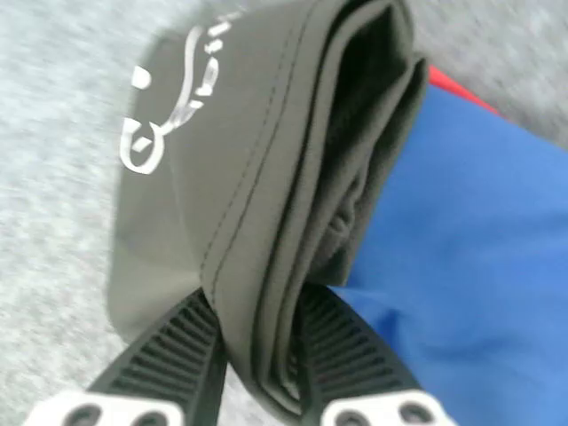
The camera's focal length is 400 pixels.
> What's the distance to the point at <335, 349> from the camera position?
1) 3.8 inches
2) 25.9 inches
3) 13.6 inches
4) 7.2 inches
1
> Please tell me the depth of the point at <436, 364> as seen from the camera.
1) 3.4 inches
2) 6.6 inches
2
> which of the point at <468, 74> and the point at <29, 79> does the camera see from farther away
1) the point at <468, 74>
2) the point at <29, 79>
2
> Which is closer to where the photo was taken from, the point at <420, 26> or the point at <500, 377>?
1) the point at <500, 377>
2) the point at <420, 26>
1
> distance from camera to the point at <103, 33>?
1) 4.9 inches
2) 8.7 inches
2
